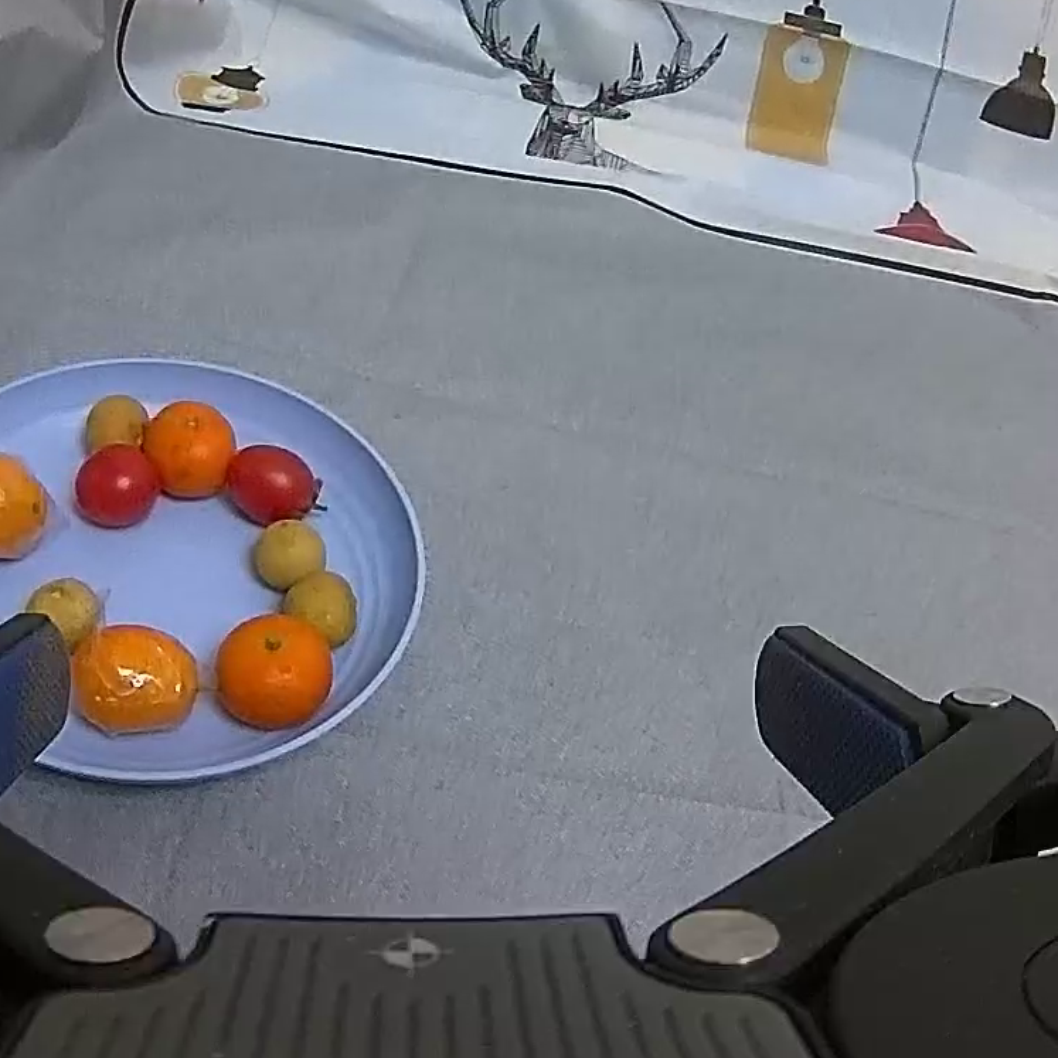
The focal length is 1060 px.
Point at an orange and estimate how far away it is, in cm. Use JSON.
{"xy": [269, 659], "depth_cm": 32.2}
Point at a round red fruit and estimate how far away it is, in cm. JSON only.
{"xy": [112, 493], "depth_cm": 37.8}
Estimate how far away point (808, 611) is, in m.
0.41
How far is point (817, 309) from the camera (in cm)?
57.7
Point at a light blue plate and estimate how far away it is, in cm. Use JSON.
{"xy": [183, 577], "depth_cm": 37.4}
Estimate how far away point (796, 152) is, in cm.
70.1
